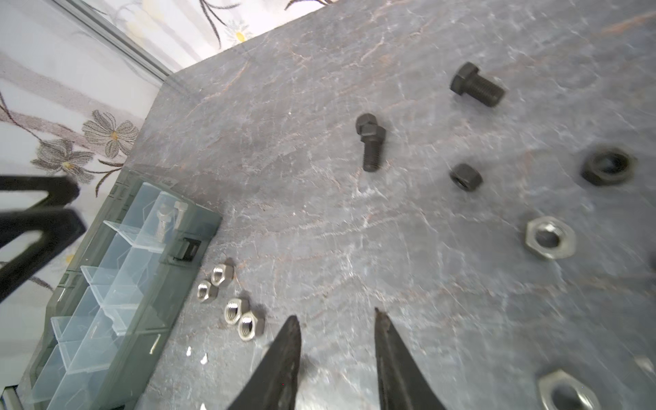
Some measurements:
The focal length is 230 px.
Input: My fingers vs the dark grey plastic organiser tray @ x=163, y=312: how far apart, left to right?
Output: Left 8.1 in
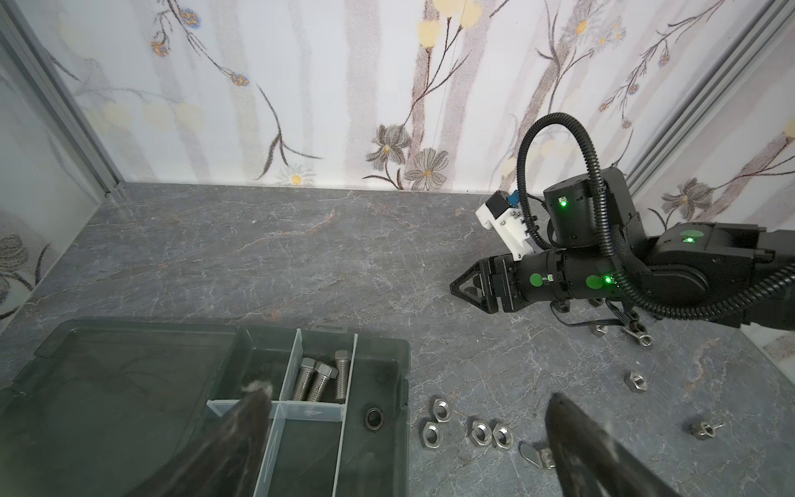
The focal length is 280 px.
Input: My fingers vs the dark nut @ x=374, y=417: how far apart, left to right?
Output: Left 1.4 in
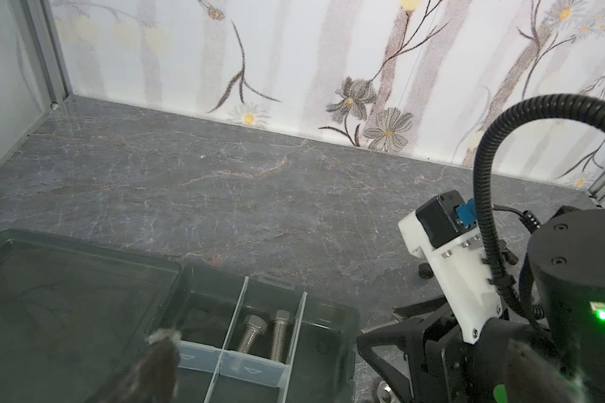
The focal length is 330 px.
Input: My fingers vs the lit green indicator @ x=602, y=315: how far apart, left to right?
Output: Right 4.3 in
